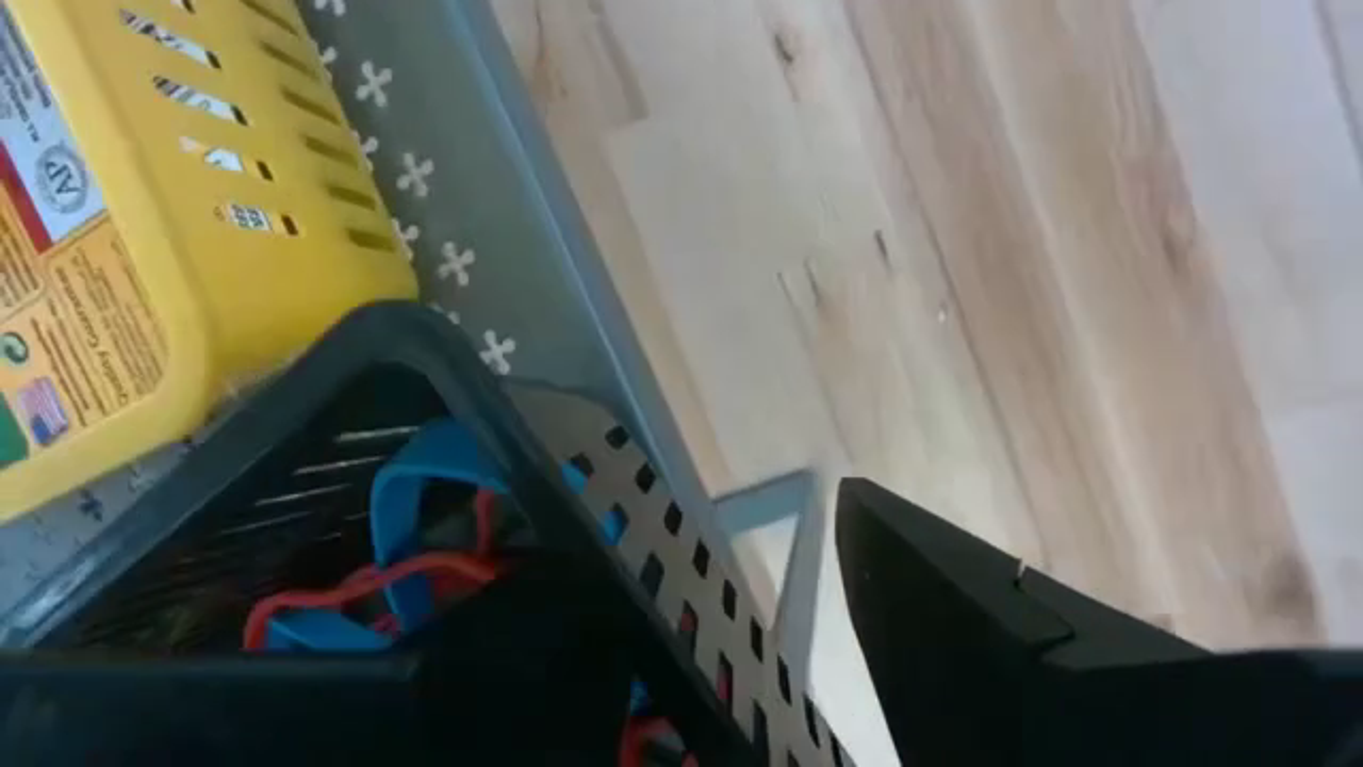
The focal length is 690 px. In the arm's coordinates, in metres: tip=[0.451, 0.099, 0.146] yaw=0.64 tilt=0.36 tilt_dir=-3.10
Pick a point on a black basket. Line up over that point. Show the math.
Black basket: at (642, 535)
Where the gripper would land: (749, 510)
Gap right in the image ~ -0.008 m
Gap up in the image ~ 0.004 m
Image right, in the arm's axes = (cos(yaw), sin(yaw)) = (cos(0.64), sin(0.64)) = (0.802, 0.597)
Image up, in the arm's axes = (-sin(yaw), cos(yaw)) = (-0.597, 0.802)
Move = gap right * image right + gap up * image up = -0.008 * (0.802, 0.597) + 0.004 * (-0.597, 0.802) = (-0.009, -0.002) m
Goal = tip + move = (0.451, 0.099) + (-0.009, -0.002) = (0.442, 0.097) m
Length of the move = sqrt((-0.009)**2 + (-0.002)**2) = 0.009 m
Lined up already (within 0.02 m)? 0.009 < 0.02, so yes
